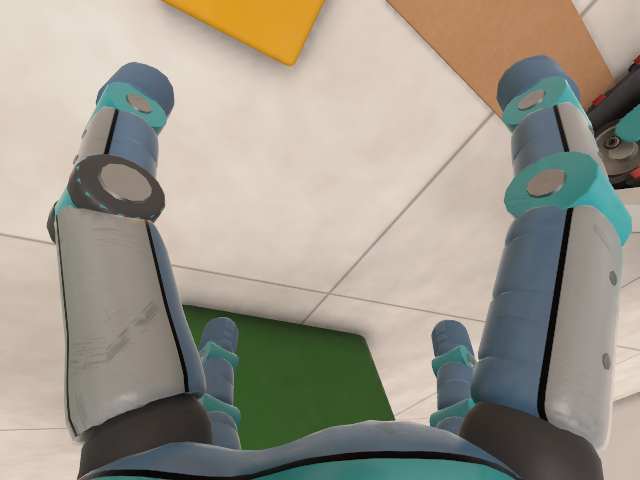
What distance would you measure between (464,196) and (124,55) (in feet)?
1.216

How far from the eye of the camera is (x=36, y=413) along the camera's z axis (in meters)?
0.652

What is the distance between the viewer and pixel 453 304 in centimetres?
62.3

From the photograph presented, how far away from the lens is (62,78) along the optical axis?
0.251m

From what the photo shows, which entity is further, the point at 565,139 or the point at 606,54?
the point at 606,54

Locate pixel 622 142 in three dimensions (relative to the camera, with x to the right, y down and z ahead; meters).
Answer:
(0.294, -0.095, 0.332)

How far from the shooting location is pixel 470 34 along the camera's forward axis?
0.276 metres

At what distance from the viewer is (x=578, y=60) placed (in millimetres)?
309

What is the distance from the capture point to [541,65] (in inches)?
3.21

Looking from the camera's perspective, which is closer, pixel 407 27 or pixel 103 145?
pixel 103 145

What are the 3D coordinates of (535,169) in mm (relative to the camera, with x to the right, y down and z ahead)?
(39, -13, 62)

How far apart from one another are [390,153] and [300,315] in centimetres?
31.3

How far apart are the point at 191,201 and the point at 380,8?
0.243 meters

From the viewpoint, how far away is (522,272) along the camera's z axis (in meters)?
0.052

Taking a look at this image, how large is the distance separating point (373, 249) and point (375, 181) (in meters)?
0.117

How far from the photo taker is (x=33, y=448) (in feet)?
2.566

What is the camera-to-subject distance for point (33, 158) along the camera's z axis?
29.1 centimetres

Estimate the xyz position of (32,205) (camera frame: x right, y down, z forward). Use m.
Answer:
(-0.273, -0.033, 0.324)

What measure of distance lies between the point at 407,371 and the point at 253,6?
0.823 m

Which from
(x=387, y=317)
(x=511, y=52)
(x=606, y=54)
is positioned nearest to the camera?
(x=511, y=52)

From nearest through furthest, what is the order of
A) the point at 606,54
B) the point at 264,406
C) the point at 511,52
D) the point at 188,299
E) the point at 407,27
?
the point at 407,27, the point at 511,52, the point at 606,54, the point at 264,406, the point at 188,299

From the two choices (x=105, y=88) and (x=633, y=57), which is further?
(x=633, y=57)

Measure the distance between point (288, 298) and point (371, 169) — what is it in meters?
0.245
